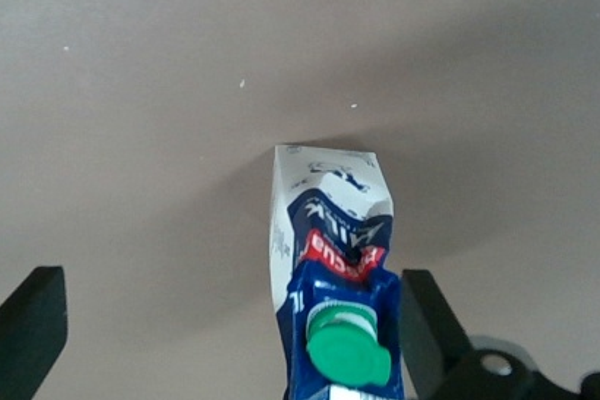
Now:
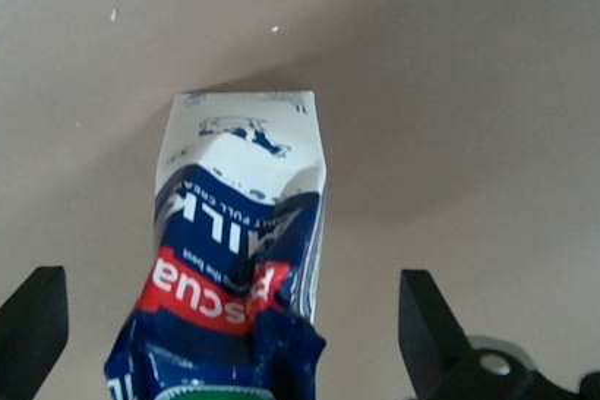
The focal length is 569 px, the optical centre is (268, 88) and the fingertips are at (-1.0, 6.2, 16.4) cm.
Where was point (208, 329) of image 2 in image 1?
[341, 276]
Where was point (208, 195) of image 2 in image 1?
[327, 207]
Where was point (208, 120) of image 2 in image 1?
[313, 163]
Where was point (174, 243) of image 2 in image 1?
[319, 228]
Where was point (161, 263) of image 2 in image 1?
[315, 236]
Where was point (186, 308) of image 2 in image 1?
[329, 263]
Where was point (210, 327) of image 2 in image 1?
[341, 276]
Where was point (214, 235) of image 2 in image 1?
[334, 230]
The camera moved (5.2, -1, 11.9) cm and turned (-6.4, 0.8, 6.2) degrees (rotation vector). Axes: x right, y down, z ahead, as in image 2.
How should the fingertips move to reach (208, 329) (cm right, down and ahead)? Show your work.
Same point in image 1: (341, 276)
Lens distortion: small
Without the rotation = (341, 276) rotated by (6.4, -0.8, -6.2) degrees = (347, 199)
Shift in x = 347 - 208 = 139 px
Pixels from centre = 347 - 268 = 79 px
Depth = (focal length * move right - pixels from centre * move ahead) / shift = (569 * 5.2 - 79 * 11.9) / 139 = (2958.8 - 940.1) / 139 = 2018.7 / 139 = 14.5 cm
Right of the camera = (x - centre x) * depth / focal length = (208 - 268) * 14.5 / 569 = -1.5 cm
Down from the camera = (y - centre y) * depth / focal length = (329 - 88) * 14.5 / 569 = 6.1 cm
Offset = (right, down, depth) - fingertips = (-1.5, 6.1, 14.5) - (-1.0, 6.2, 16.4) = (-0.5, -0.1, -1.9) cm
Is that point where the fingertips would close? yes
